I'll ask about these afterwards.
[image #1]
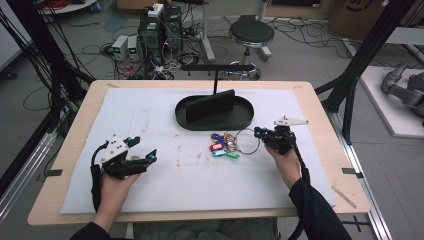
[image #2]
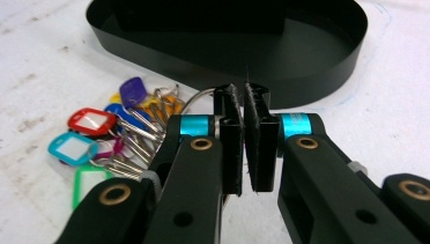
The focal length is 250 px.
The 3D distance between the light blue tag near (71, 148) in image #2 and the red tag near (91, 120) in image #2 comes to 2.4 cm.
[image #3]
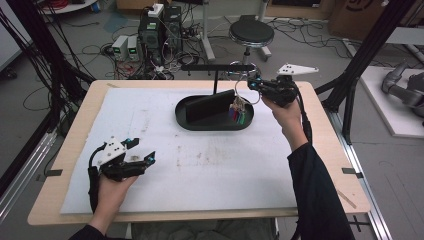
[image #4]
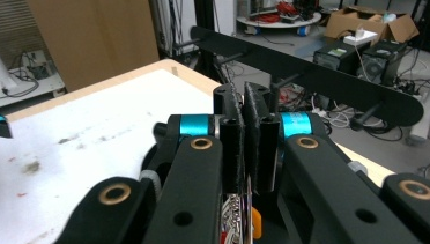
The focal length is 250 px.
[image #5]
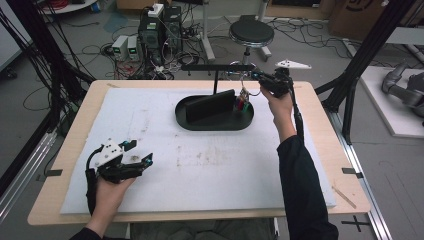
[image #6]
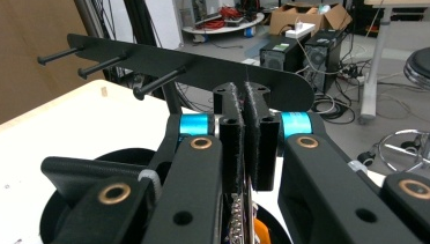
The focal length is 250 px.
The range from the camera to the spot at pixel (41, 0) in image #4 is 145.5 cm.
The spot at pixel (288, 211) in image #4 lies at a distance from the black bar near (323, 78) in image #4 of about 16.2 cm.
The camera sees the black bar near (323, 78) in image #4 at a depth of 20.9 cm.
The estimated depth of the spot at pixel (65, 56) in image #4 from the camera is 166.4 cm.
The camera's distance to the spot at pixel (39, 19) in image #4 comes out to 149.5 cm.
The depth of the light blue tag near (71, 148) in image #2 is 18.2 cm.
